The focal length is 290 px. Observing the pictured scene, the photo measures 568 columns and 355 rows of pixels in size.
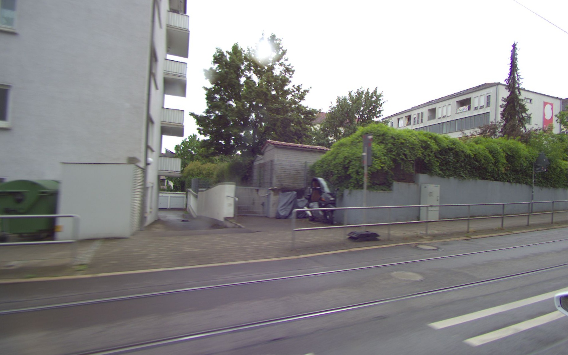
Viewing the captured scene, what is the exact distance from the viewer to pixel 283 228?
886 centimetres

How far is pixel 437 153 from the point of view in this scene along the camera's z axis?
40.9ft

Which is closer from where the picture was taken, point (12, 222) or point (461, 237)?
point (12, 222)

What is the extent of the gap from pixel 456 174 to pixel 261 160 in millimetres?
9269

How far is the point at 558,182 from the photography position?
735 inches

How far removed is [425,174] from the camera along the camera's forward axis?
12296 mm

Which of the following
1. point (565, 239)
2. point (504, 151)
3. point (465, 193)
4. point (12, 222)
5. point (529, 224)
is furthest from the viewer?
point (504, 151)

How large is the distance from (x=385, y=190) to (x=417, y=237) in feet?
11.0

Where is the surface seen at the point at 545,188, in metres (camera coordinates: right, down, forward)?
(15.75, 0.50, 17.68)

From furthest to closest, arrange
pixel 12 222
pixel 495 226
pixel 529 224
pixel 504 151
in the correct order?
pixel 504 151 > pixel 529 224 > pixel 495 226 > pixel 12 222

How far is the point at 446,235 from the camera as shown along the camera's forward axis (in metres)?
8.58

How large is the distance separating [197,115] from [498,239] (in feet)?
55.6

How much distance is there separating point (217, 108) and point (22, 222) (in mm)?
14056

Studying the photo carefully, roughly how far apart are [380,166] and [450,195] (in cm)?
421

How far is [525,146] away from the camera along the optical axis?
1646cm

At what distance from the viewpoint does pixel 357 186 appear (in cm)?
1065

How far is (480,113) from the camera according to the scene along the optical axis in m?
45.0

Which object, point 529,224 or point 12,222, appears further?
point 529,224

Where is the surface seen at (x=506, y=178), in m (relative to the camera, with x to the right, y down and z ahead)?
(11.68, -0.06, 15.47)

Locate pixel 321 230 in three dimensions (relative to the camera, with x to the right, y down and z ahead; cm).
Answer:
(107, 148, 883)

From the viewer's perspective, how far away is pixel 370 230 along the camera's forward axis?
7.99 metres

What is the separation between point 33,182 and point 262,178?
938 centimetres

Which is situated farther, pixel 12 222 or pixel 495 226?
pixel 495 226
